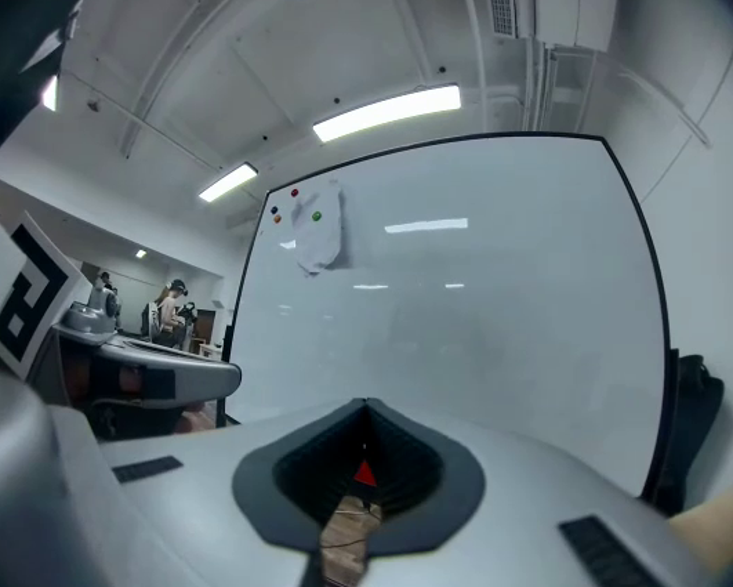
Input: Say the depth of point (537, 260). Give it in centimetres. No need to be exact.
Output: roughly 35 centimetres
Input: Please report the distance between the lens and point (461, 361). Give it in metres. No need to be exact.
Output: roughly 0.37 metres
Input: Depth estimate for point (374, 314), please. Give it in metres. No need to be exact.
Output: roughly 0.47 metres
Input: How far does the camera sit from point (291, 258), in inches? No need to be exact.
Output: roughly 25 inches
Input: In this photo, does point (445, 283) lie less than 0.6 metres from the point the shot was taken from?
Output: yes
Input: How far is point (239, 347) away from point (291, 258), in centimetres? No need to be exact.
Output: roughly 36 centimetres
